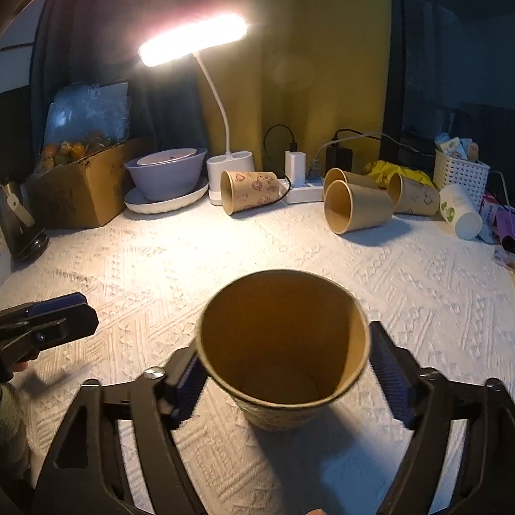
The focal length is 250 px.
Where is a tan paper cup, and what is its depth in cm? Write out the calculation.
Position in the image: (373, 203)
Edge pixels: (353, 184), (363, 228)
Size in the image = √((363 - 353)² + (228 - 184)²) = 45 px
True size ≈ 6.0 cm
Distance = focal length · true size / size in the image = 250 · 6.0 / 45 = 33.3 cm
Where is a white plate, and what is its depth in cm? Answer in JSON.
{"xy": [135, 201], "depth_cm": 39.0}
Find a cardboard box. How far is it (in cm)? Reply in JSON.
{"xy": [87, 206], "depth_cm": 30.9}
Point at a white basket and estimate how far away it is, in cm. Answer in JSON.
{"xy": [450, 170], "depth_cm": 35.6}
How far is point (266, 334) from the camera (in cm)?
13.5
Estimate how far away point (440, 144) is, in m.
0.368
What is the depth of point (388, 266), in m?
0.269
